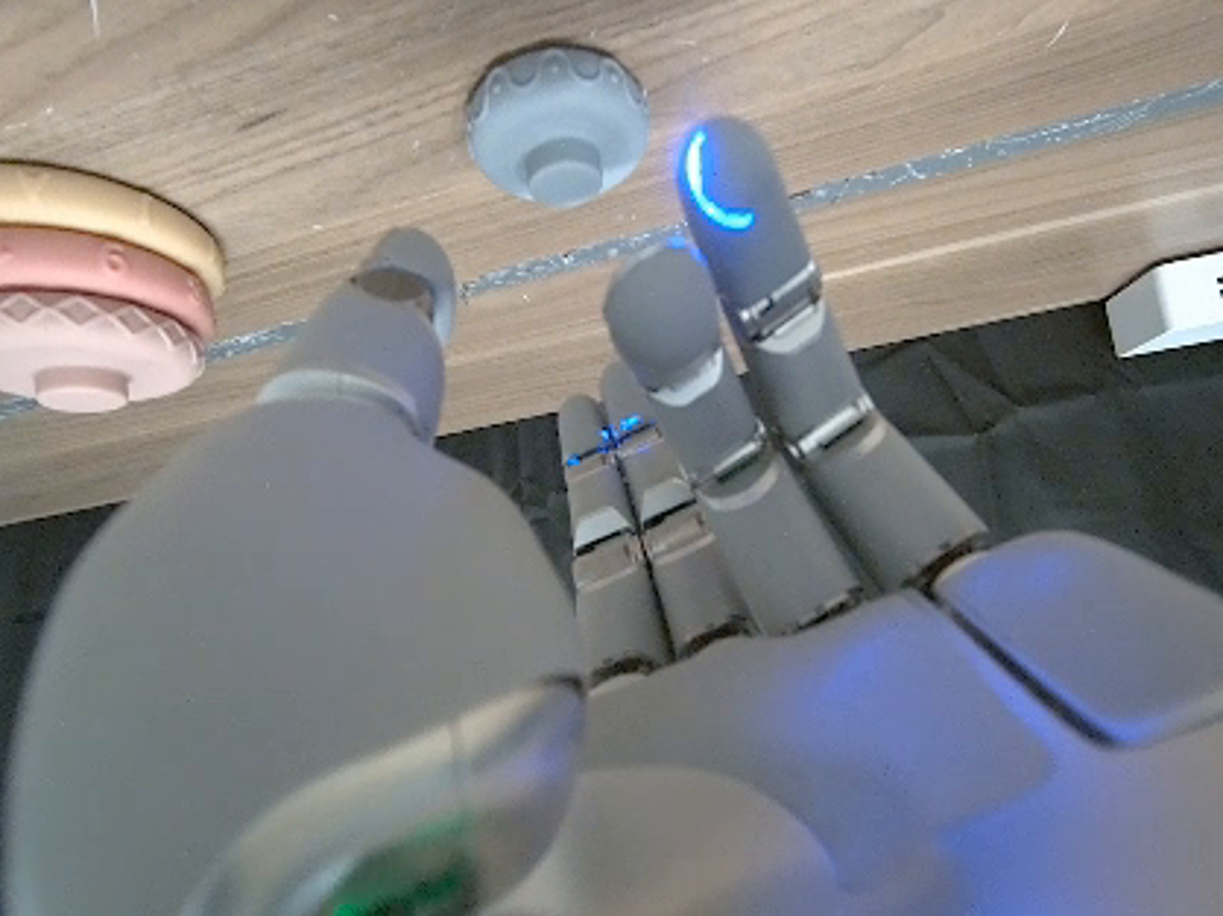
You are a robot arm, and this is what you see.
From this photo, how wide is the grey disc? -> 0.057 metres.
